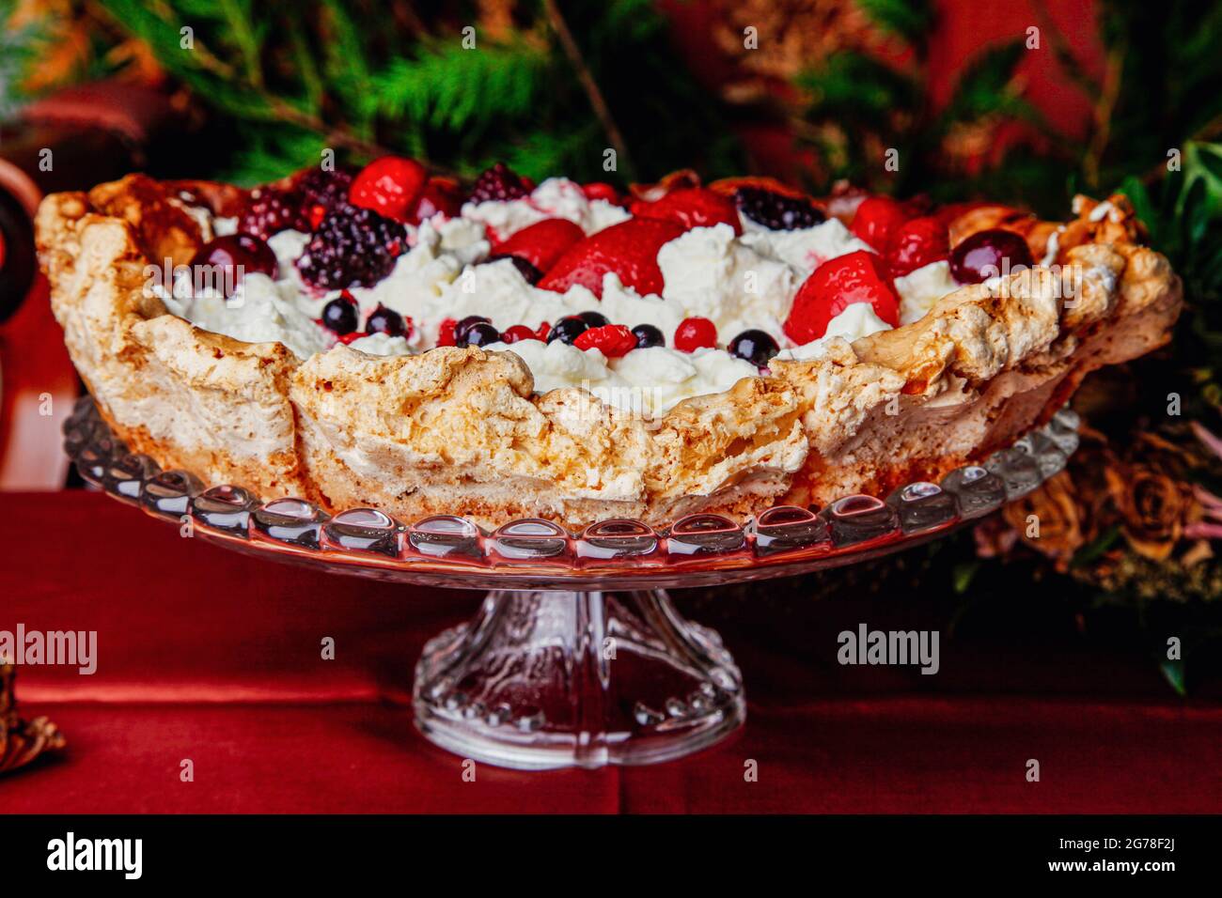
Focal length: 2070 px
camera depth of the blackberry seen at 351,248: 24 in
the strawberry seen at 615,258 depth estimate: 23 in
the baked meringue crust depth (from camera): 20 in
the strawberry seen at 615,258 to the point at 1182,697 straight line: 8 in
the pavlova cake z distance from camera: 21 in
